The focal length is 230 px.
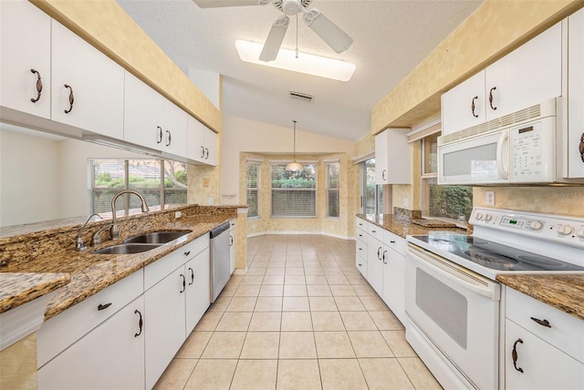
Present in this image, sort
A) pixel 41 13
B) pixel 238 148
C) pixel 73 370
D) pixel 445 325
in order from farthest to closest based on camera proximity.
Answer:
1. pixel 238 148
2. pixel 445 325
3. pixel 41 13
4. pixel 73 370

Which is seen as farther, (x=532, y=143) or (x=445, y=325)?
(x=445, y=325)

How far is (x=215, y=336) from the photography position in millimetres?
2004

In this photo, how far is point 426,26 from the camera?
176 cm

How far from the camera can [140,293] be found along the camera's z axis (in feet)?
4.12

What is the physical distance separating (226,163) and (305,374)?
15.4 feet

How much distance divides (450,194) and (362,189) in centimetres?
314

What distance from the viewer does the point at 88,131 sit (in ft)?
4.48

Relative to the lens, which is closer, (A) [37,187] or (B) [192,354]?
(B) [192,354]

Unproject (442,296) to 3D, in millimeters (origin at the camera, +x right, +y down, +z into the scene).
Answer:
(969, 657, 1496)

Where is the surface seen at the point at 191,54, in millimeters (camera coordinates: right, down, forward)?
(-1267, -1771, 2910)

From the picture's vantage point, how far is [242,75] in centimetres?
325

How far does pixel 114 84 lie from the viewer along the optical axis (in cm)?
152

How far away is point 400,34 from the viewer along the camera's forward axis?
187cm

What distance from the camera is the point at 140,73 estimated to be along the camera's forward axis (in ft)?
5.71

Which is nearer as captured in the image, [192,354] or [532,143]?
[532,143]

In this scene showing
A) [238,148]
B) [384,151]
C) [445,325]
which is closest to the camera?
[445,325]

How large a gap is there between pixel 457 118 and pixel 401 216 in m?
1.65

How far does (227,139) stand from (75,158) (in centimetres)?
364

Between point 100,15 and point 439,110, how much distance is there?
2841mm

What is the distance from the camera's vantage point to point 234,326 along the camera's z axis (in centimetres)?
215

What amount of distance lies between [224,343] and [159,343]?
62 cm

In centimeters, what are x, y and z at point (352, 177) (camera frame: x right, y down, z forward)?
(153, -45, 583)
